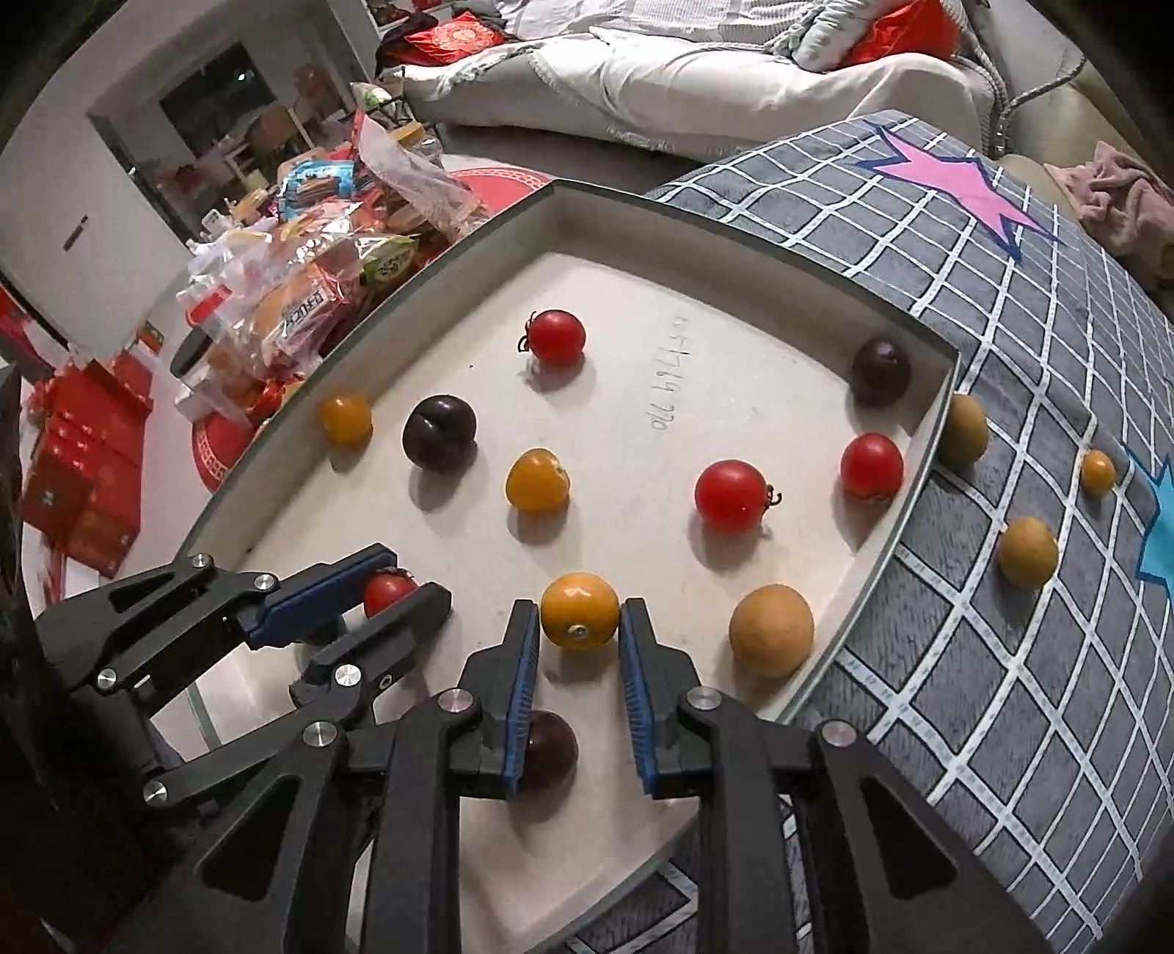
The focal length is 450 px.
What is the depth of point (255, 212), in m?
0.572
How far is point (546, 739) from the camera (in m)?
0.105
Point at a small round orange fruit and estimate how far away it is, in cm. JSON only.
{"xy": [580, 607], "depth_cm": 11.5}
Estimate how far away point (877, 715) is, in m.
0.106
